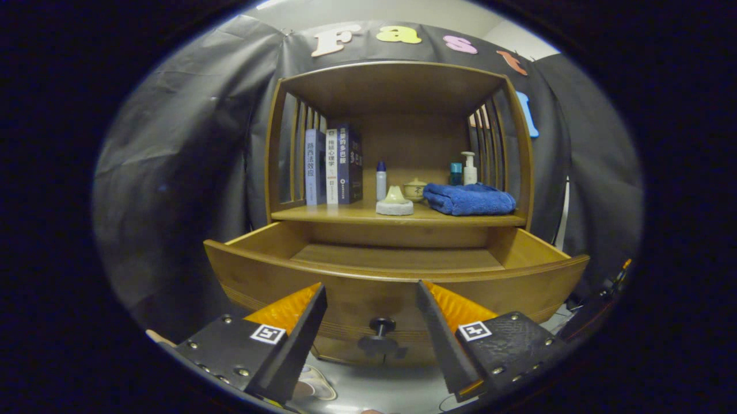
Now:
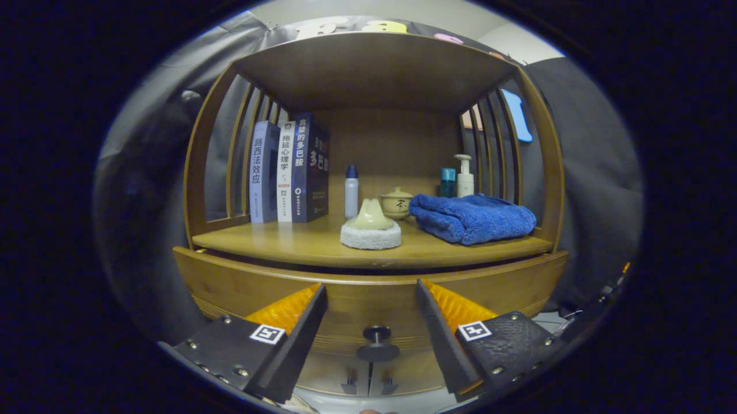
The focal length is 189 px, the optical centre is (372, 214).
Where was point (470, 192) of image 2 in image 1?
[473, 181]
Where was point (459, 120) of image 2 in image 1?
[466, 121]
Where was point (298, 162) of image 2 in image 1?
[342, 160]
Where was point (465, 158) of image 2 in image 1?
[469, 155]
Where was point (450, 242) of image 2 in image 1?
[445, 213]
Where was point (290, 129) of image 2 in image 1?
[333, 135]
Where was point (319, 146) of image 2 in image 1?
[355, 147]
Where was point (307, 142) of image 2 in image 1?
[348, 145]
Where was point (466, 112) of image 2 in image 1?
[471, 115]
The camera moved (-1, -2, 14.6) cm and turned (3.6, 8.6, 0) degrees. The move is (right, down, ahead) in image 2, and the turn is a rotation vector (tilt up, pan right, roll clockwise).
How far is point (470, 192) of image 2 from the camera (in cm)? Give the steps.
Same point in image 1: (473, 181)
Lens distortion: too large to triangulate
Depth by eye: about 41.9 cm
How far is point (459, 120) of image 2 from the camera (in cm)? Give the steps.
Same point in image 1: (466, 121)
Lens distortion: too large to triangulate
Depth by eye: about 46.4 cm
